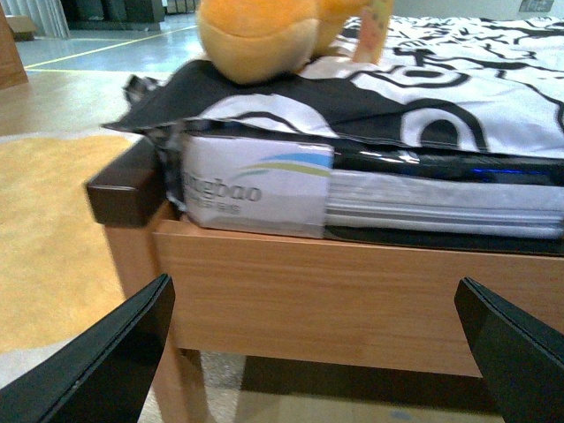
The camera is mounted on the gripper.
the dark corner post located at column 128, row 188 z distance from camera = 25.1 cm.
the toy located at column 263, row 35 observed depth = 26.0 cm.
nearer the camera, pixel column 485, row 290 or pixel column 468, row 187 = Pixel column 485, row 290.
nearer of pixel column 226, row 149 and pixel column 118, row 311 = Pixel column 118, row 311.
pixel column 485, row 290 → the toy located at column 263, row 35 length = 23.6 cm.
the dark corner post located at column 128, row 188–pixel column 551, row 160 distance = 29.8 cm.
